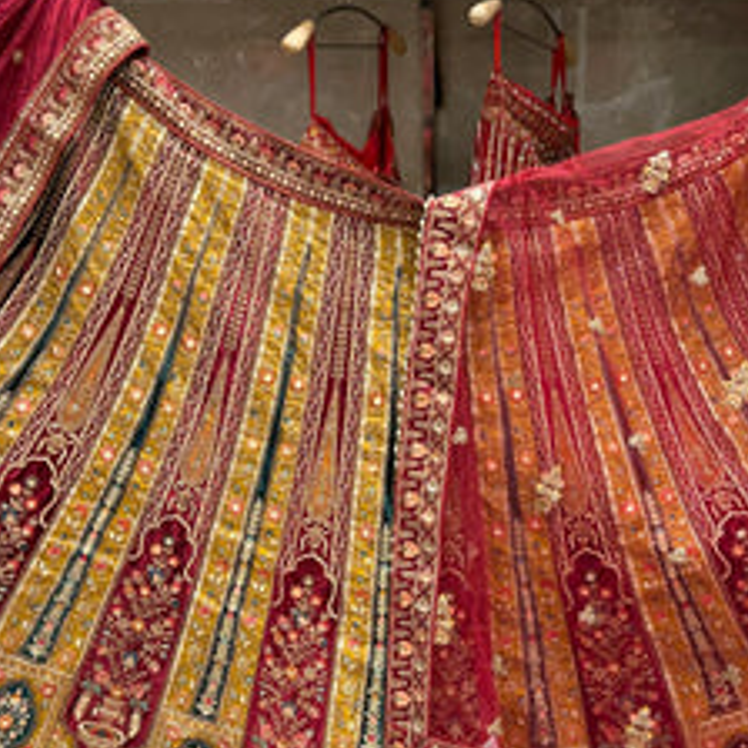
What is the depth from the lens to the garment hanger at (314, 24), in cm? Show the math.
Edge pixels: (279, 40), (404, 39)
True size across the view ≈ 25.3 cm
Apparent size = √((404 - 279)² + (40 - 39)²) = 125 px
Focal length ≈ 1130 px
Depth = focal length · true size / apparent size = 1130 · 25.3 / 125 = 228.7 cm
